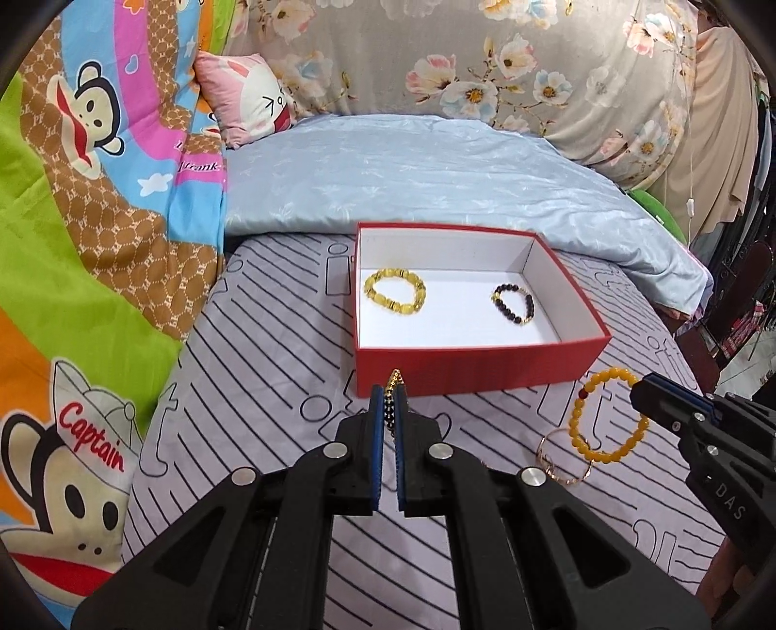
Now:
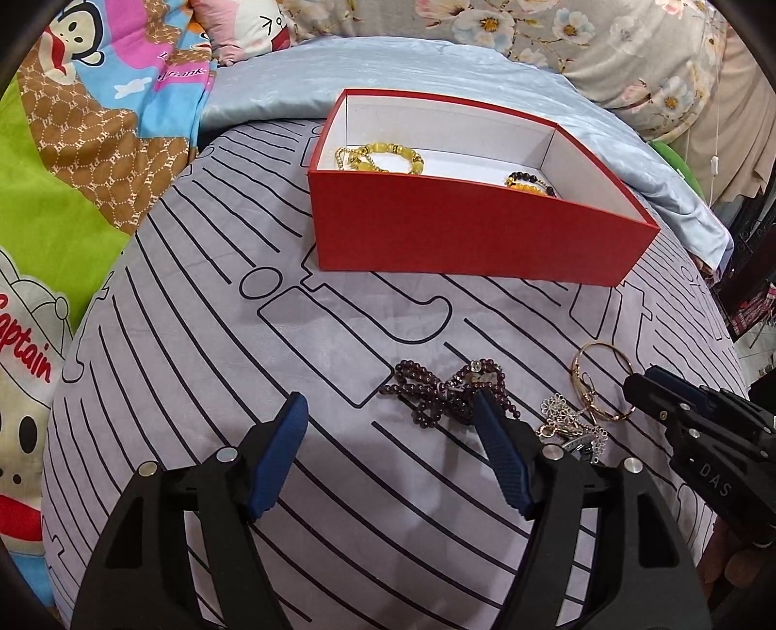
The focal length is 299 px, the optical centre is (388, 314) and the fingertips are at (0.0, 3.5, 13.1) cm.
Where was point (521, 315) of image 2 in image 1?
[500, 419]
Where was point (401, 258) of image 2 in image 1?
[415, 388]
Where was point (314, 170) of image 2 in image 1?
[356, 344]
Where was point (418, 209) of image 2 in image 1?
[428, 365]
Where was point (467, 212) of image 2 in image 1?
[460, 364]
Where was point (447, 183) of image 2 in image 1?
[447, 352]
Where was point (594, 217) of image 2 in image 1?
[556, 348]
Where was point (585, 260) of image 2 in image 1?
[551, 371]
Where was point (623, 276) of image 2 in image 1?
[586, 370]
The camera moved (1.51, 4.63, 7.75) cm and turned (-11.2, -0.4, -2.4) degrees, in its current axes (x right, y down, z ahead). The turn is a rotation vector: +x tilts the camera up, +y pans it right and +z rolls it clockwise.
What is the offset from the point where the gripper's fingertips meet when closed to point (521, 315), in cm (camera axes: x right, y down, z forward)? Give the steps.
In image 1: (500, 419)
Lens distortion: too large to triangulate
Depth ≈ 16.7 cm
Right of the camera ≈ 8.0 cm
Down from the camera ≈ 0.0 cm
Offset = (right, down, depth) − fingertips = (8.0, 0.0, 16.7) − (0.0, 3.5, 13.1) = (8.0, -3.5, 3.6) cm
Between the fingers? no
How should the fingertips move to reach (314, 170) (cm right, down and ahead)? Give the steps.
In image 1: (356, 344)
Lens distortion: too large to triangulate
Depth ≈ 12.5 cm
Right of the camera ≈ -3.4 cm
Down from the camera ≈ -6.8 cm
Offset = (right, down, depth) − fingertips = (-3.4, -6.8, 12.5) − (0.0, 3.5, 13.1) = (-3.4, -10.3, -0.6) cm
Between the fingers? no
